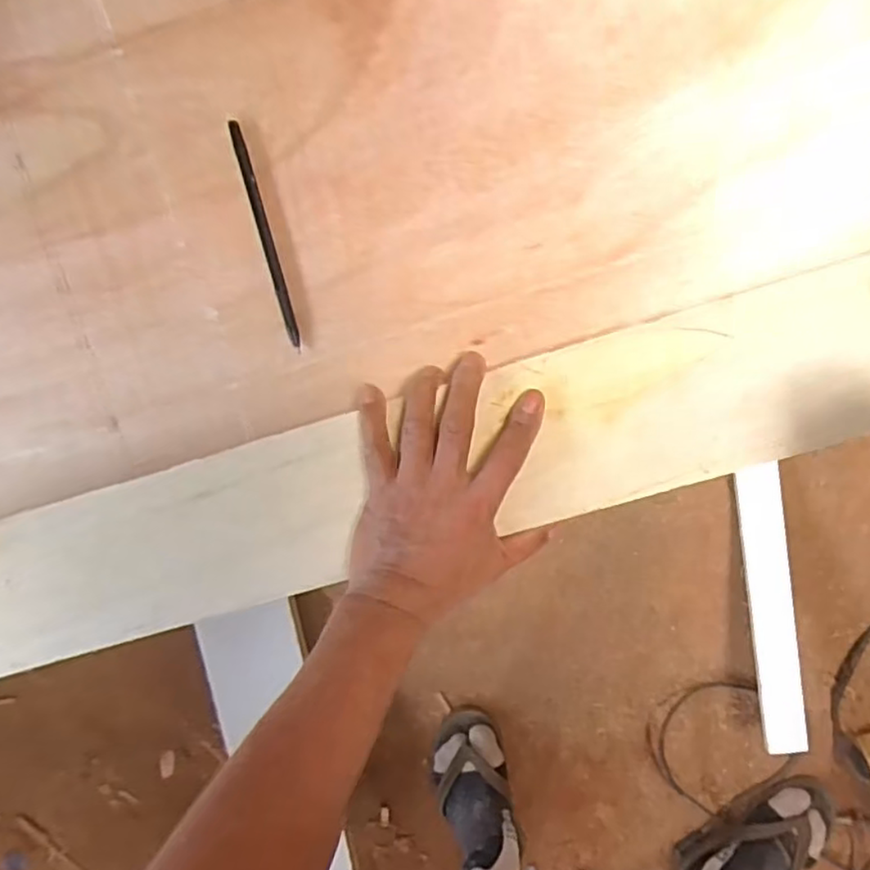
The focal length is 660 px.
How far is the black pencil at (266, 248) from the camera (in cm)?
39.9
